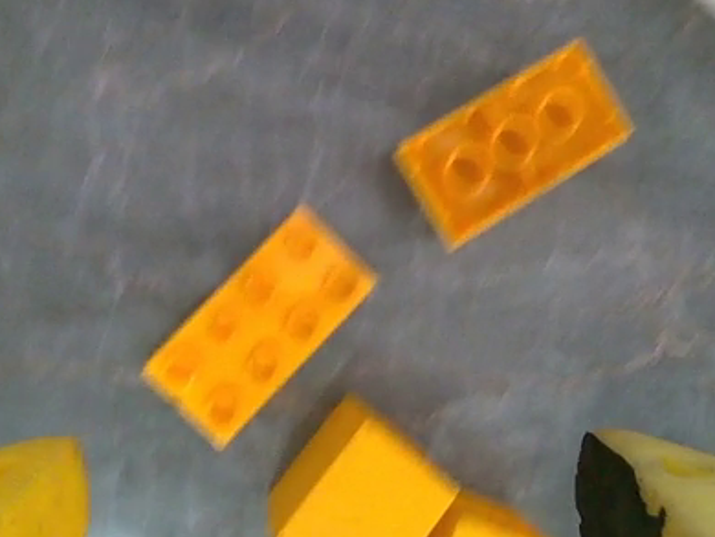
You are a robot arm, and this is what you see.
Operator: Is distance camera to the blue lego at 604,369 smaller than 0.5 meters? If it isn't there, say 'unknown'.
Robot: unknown
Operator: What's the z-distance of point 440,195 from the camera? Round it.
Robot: Estimated at 0.20 meters.
